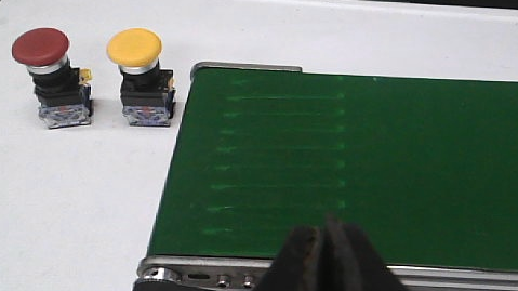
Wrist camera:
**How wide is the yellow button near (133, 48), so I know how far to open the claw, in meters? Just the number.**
0.037

